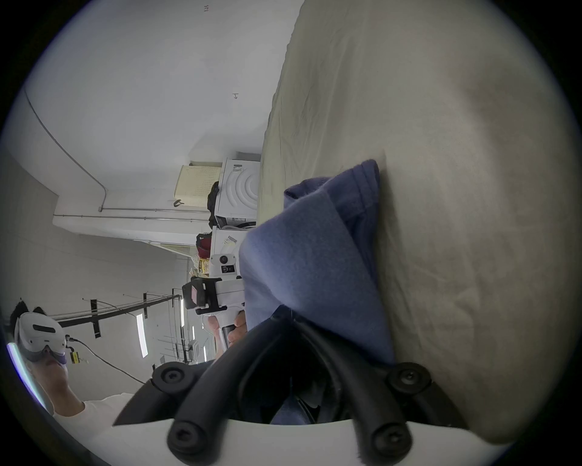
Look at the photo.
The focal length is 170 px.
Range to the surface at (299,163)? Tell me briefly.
Somewhere near 0.21 m.

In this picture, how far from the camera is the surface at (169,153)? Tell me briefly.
Its depth is about 1.37 m.

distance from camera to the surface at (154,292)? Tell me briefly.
4.83 m or so.

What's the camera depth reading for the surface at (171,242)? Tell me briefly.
Estimated at 2.47 m.

